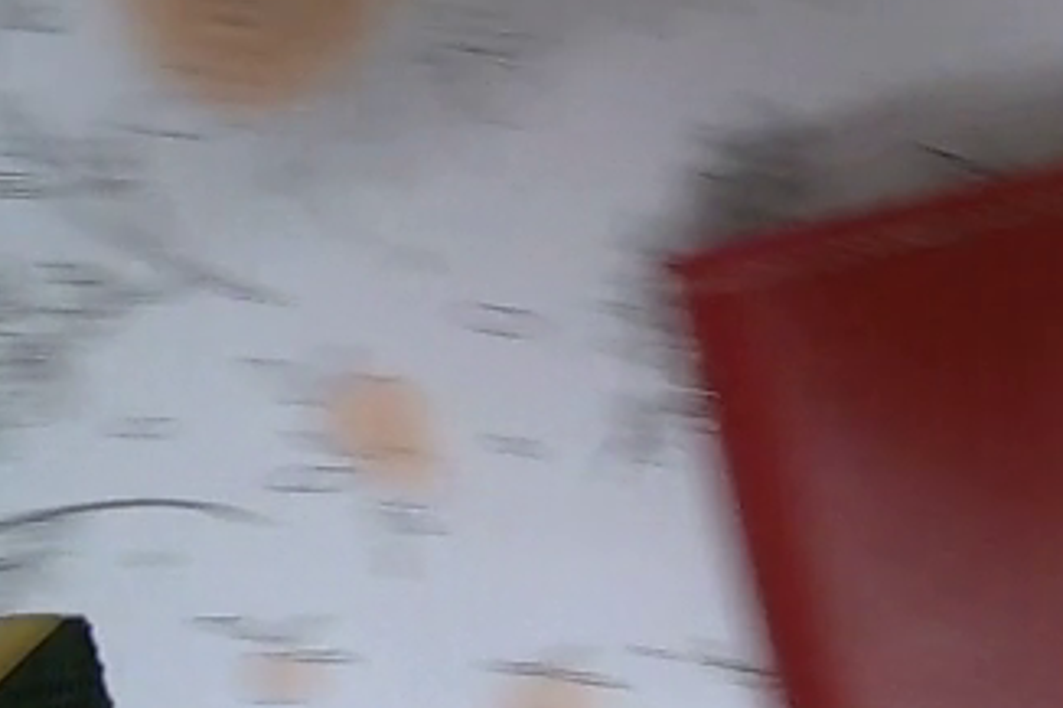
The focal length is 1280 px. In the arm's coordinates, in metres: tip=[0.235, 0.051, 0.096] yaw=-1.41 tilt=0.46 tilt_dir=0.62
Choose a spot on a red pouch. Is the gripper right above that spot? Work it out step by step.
Red pouch: at (1041, 510)
Where the gripper would land: (748, 455)
Gap right in the image ≈ 0.036 m
Gap up in the image ≈ -0.005 m
Image right, in the arm's axes = (cos(yaw), sin(yaw)) = (cos(-1.41), sin(-1.41)) = (0.160, -0.987)
Image up, in the arm's axes = (-sin(yaw), cos(yaw)) = (0.987, 0.160)
Move = gap right × image right + gap up × image up = 0.036 × (0.160, -0.987) + (-0.005) × (0.987, 0.160) = (0.001, -0.036) m
New position = tip + move = (0.235, 0.051) + (0.001, -0.036) = (0.236, 0.015) m
Distance to move = √(0.001² + (-0.036)²) = 0.036 m
Lined up (within 0.02 m)? 0.036 ≥ 0.02, so no
